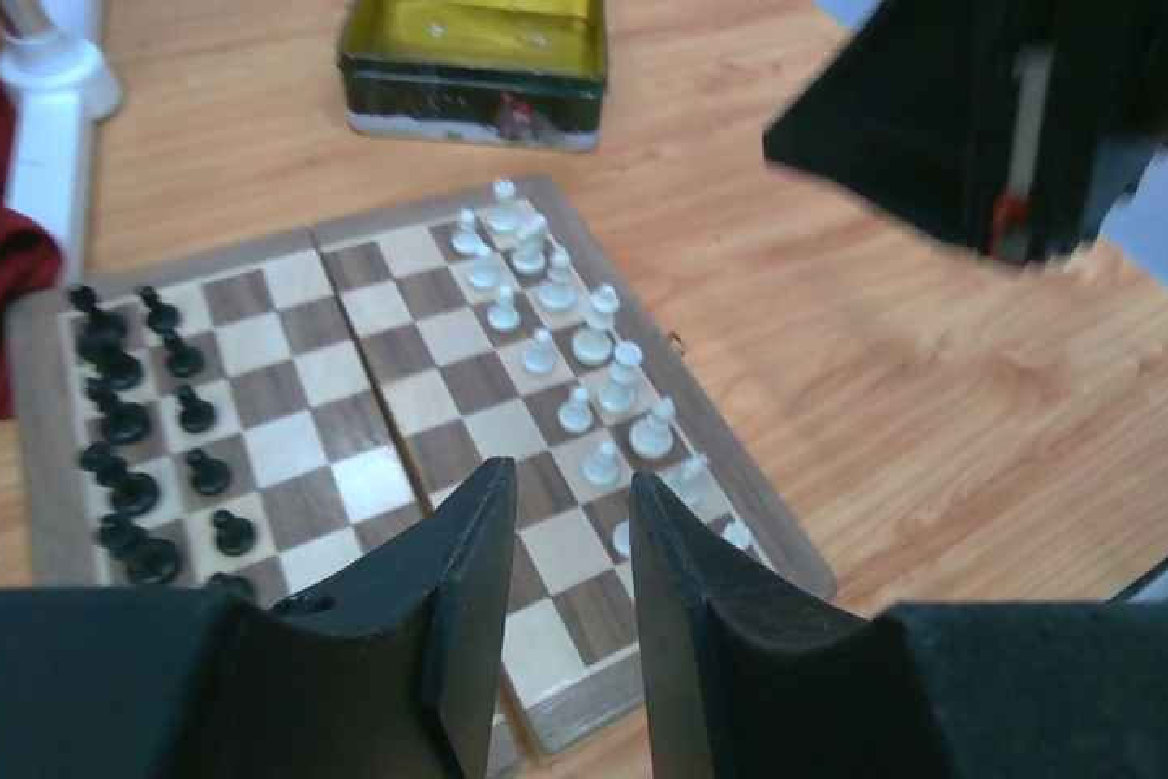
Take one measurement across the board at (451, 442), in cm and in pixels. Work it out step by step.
True span: about 22.7 cm
Endpoints: (228, 572), (655, 325)
Span in pixels = sqrt((655 - 228)^2 + (572 - 325)^2) = 493 px
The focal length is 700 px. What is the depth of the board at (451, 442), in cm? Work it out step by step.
Depth = focal length * true span / span in pixels = 700 * 22.7 / 493 = 32.2 cm
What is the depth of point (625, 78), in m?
0.534
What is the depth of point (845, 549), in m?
0.335
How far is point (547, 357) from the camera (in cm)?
34.0
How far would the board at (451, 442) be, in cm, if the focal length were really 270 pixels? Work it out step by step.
Depth = focal length * true span / span in pixels = 270 * 22.7 / 493 = 12.4 cm
